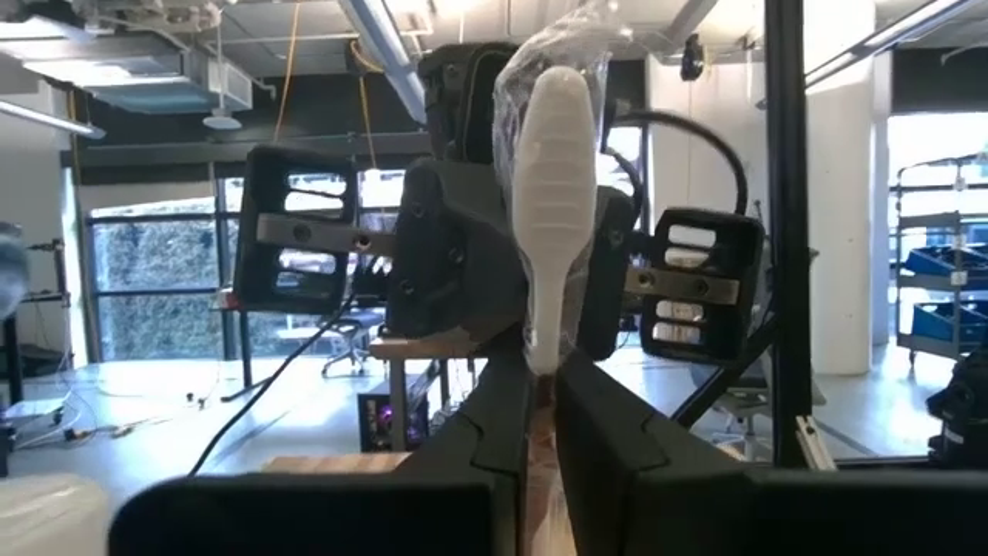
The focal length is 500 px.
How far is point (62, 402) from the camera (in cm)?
367.6
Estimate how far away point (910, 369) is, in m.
3.830
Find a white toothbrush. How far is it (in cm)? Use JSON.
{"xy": [553, 179], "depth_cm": 9.1}
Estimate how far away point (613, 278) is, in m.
0.169
